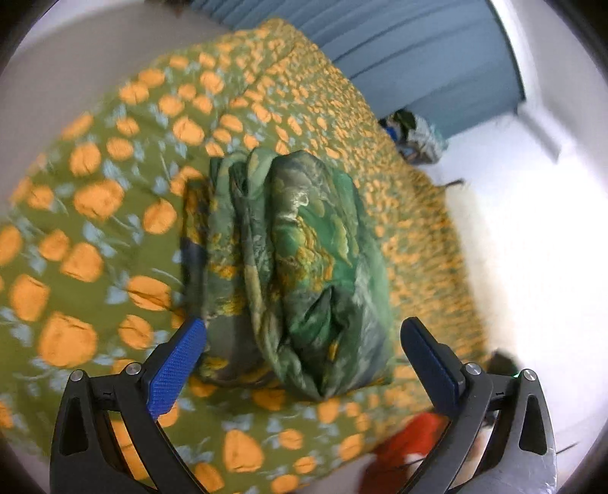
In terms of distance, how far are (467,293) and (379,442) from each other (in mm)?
1321

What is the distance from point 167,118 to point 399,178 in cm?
133.3

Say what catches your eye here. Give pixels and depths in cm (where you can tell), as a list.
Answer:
- bed (95, 236)
- green patterned garment (304, 258): 17.3 cm

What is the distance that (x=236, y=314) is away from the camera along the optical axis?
0.177 metres

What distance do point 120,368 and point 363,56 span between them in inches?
95.27

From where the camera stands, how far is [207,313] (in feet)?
0.560

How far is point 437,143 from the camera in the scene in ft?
6.620

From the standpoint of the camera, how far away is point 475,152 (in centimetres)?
179.9

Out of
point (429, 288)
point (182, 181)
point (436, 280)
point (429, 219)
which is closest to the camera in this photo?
point (182, 181)

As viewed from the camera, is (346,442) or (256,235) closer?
(256,235)

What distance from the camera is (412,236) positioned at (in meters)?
1.049

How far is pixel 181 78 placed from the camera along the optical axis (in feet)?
0.791

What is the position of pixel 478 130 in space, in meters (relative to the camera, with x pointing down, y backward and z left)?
(-1.369, -1.830, -2.022)

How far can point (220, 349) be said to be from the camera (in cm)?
16.5

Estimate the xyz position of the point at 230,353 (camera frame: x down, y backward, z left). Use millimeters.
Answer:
(82, -168, 56)

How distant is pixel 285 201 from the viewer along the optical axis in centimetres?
19.4

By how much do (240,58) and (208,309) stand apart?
0.526 metres

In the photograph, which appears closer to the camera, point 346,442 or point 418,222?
point 346,442
